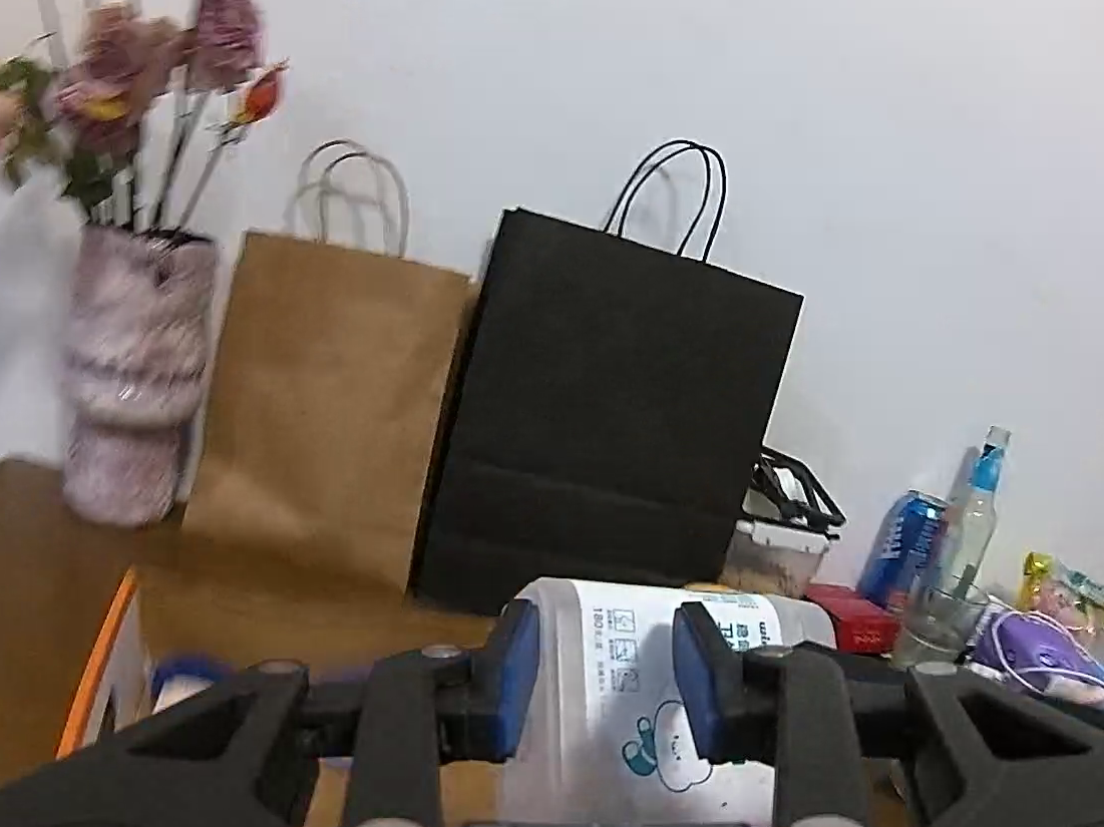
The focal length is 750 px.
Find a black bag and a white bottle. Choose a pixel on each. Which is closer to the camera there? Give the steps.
Black bag: pixel (617, 371), depth: about 58.6 cm
White bottle: pixel (974, 525), depth: about 78.1 cm
Compare the depths: 58.6 < 78.1
Answer: black bag
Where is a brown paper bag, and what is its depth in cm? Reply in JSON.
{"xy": [333, 358], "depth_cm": 57.9}
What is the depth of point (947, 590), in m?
0.77
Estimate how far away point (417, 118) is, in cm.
59.9
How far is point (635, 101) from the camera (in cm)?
63.6
